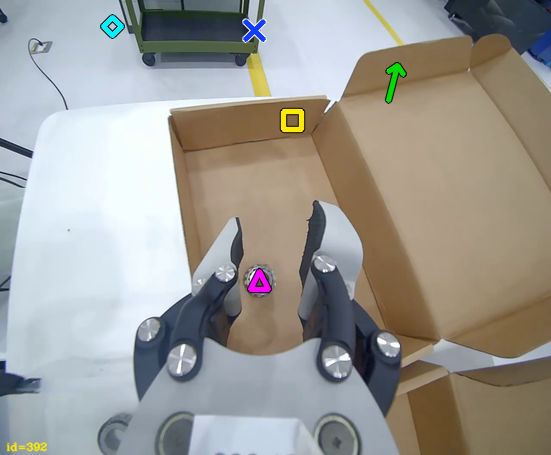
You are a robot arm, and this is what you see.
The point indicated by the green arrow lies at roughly twenty-four centimetres from the camera.
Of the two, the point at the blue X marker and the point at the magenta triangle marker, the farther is the point at the blue X marker.
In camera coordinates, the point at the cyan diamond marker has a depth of one hundred sixteen centimetres.
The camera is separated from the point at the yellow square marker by twenty-nine centimetres.
